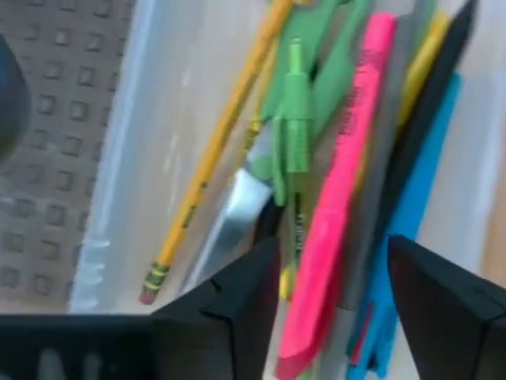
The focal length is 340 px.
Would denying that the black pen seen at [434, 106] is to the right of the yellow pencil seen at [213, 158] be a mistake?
Yes.
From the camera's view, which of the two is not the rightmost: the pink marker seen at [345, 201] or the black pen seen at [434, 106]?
The pink marker.
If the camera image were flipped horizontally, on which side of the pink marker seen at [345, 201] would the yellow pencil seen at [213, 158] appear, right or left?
Right.
